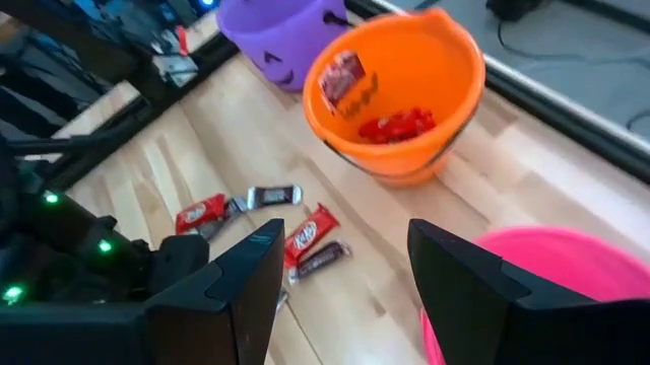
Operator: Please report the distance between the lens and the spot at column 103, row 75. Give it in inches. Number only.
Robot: 20.4
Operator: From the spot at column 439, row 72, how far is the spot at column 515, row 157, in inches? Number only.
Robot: 5.1
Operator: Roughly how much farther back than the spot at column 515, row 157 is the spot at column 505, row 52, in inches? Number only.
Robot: 41.8
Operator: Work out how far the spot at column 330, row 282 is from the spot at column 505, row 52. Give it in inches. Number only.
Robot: 58.1
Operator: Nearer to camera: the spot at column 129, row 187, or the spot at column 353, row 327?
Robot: spot at column 353, row 327
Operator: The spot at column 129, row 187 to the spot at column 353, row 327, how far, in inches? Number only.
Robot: 17.7
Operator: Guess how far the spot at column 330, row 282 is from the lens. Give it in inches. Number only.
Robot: 14.9
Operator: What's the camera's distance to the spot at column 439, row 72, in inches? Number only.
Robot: 13.8
